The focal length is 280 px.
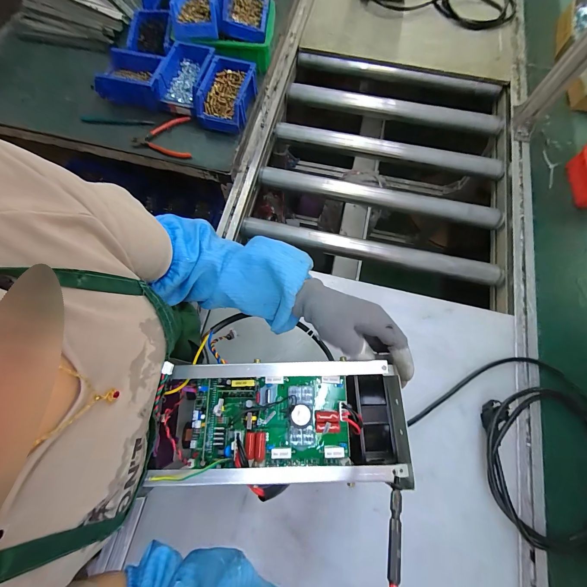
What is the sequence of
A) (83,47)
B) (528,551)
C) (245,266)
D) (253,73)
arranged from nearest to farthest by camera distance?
(245,266) → (528,551) → (253,73) → (83,47)

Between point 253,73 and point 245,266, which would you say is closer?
point 245,266

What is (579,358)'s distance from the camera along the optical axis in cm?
56.5

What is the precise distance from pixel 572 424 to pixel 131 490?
0.685 metres

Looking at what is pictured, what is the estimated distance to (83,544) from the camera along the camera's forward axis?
0.201 m

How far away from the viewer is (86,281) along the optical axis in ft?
0.695

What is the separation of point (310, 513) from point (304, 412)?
28.9 cm

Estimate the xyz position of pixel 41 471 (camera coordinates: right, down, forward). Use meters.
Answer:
(-0.158, 0.111, 0.178)

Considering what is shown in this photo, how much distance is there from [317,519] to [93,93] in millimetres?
1071

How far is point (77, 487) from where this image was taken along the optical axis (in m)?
0.197

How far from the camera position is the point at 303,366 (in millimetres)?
312

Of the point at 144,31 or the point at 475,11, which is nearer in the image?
the point at 144,31

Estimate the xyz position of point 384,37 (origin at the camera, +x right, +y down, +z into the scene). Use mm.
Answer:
(270, -759, 843)

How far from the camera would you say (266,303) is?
1.163 ft

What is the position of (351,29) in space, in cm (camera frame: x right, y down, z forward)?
(17.2, -77.7, 83.6)

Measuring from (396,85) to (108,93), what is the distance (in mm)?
804

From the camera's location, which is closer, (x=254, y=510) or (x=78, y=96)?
(x=254, y=510)

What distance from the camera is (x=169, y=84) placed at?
692 millimetres

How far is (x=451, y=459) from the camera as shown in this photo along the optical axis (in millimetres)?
481

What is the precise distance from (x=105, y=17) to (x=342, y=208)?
0.848 m

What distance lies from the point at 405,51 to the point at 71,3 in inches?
37.83

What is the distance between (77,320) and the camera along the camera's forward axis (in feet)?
0.660

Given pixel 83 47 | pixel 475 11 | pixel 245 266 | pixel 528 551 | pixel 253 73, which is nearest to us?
pixel 245 266
